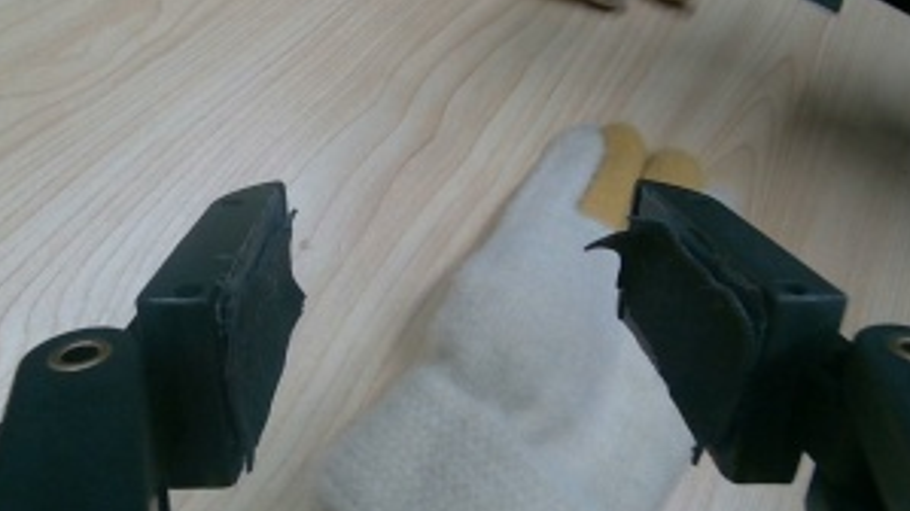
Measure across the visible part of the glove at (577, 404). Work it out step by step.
Actual span ~ 9.1 cm
Opposite edges: (438, 307), (677, 475)
Span in pixels = sqrt((677 - 438)**2 + (475 - 307)**2) = 292 px
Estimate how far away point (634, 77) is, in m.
0.30
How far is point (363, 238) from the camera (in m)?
0.23
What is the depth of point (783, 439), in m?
0.08
